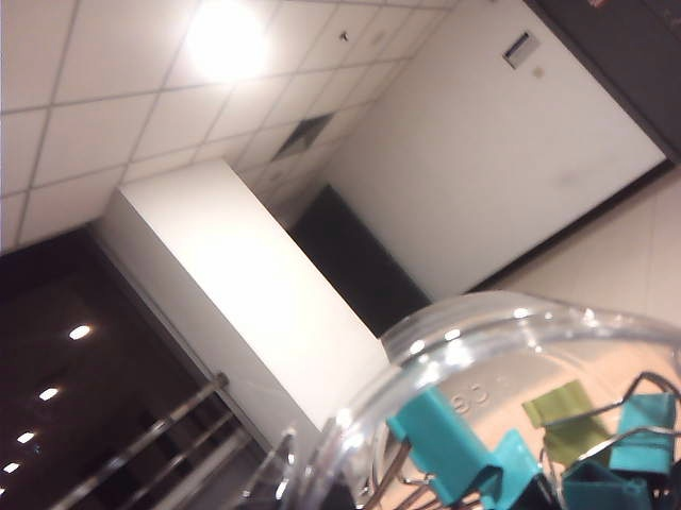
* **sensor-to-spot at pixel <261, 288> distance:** 2.8 m.
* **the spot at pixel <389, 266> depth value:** 4.2 m.
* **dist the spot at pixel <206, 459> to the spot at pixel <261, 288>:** 1.1 m.
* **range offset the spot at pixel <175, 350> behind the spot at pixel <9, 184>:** 1.1 m.
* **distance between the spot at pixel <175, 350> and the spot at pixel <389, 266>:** 2.0 m.
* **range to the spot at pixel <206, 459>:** 3.0 m.
